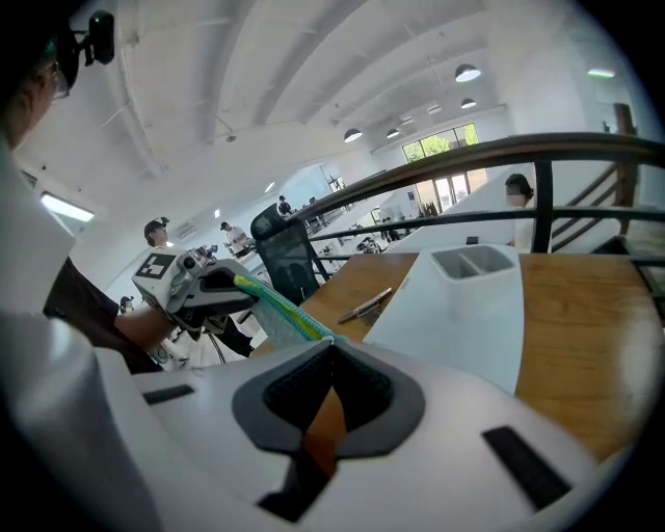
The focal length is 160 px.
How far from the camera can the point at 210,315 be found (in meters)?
0.18

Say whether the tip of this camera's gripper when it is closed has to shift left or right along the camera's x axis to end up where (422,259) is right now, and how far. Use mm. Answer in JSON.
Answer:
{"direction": "right", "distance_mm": 249}

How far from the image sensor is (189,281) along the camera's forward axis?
0.18 metres

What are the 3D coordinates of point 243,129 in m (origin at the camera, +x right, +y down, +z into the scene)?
(-2.195, -3.307, 2.905)

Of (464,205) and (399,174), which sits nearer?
(399,174)

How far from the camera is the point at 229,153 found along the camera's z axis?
3197 millimetres

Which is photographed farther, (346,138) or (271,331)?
(346,138)

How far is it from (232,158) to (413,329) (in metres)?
5.14

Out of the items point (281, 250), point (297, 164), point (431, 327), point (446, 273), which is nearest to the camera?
point (446, 273)

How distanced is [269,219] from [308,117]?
4898mm

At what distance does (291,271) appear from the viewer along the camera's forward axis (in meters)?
1.07

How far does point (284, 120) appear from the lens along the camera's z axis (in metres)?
3.40

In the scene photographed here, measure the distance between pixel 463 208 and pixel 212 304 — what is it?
7.303 ft

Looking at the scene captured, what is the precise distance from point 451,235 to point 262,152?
504.8 cm

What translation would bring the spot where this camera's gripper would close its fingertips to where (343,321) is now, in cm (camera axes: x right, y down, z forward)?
(4.0, 11.4, 31.0)

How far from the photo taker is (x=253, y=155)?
12.175ft

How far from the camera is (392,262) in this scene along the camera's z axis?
56.5cm

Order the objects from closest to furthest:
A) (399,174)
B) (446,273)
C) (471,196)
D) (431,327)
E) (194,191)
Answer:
(446,273)
(431,327)
(399,174)
(471,196)
(194,191)

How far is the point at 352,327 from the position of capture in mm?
384

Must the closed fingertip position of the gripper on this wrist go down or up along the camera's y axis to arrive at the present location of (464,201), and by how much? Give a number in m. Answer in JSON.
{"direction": "up", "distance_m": 0.757}

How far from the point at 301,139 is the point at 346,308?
568.6 cm

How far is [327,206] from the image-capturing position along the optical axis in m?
0.86

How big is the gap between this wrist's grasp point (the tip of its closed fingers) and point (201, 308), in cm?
17.2

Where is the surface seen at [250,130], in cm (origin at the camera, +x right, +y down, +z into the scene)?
(-208.9, -340.5, 308.2)

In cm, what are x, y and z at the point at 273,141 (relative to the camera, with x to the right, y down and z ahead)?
(-169.8, -352.8, 379.6)

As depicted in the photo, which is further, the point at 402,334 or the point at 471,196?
the point at 471,196

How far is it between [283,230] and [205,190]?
440.3 centimetres
